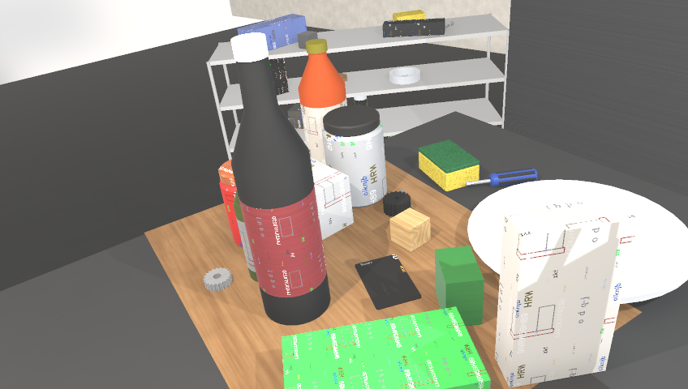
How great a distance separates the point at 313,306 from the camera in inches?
22.95

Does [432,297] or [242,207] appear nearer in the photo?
[242,207]

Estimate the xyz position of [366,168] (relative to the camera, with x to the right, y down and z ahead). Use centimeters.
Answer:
(3.1, -3.5, 74.2)

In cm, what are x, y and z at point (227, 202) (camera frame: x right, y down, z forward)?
(-14.7, 1.0, 68.4)

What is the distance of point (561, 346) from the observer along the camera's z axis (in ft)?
1.549

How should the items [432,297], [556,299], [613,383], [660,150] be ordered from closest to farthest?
[556,299]
[613,383]
[432,297]
[660,150]

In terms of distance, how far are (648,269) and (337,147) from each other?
0.396 m

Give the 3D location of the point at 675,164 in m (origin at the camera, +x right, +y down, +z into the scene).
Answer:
(0.538, -0.049, 0.881)

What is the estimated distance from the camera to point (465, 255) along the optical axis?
56.6 centimetres

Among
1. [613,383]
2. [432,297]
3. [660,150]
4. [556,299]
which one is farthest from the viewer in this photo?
[660,150]

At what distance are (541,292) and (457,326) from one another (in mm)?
101

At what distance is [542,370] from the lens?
485mm

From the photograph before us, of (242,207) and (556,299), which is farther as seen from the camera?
(242,207)

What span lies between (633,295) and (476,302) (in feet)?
0.527

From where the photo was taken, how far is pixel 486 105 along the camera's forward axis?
1832 millimetres

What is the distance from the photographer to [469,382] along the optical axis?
0.455 metres

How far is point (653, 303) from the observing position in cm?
56.4

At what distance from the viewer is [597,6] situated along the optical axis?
35.16 inches

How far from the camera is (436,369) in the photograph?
1.541 ft

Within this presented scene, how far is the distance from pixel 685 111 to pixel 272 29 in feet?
3.701

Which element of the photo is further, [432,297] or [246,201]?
[432,297]

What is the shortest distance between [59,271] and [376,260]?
419mm

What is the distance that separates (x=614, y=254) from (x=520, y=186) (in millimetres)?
326
